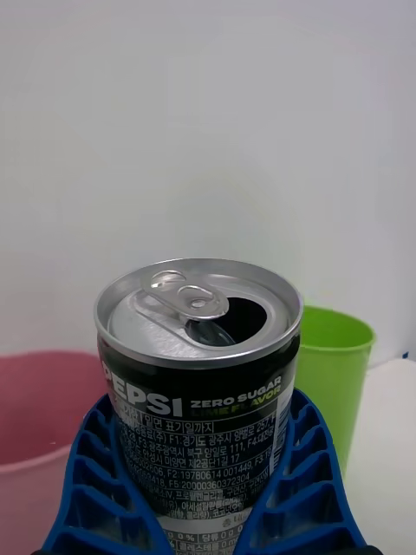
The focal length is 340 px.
- How far is the point at (263, 53) from where the picture was taken? (in centimeters) Round it.
- 44 cm.
- the camera and the point at (49, 183) more than 60 cm apart? Answer yes or no.
- No.
- From the point at (23, 253), how far is the point at (230, 32)? (in centimeters) Round it.
- 35 cm.
- Need depth of the point at (261, 238) from the camera. (in centimeters) Round it.
- 50 cm.
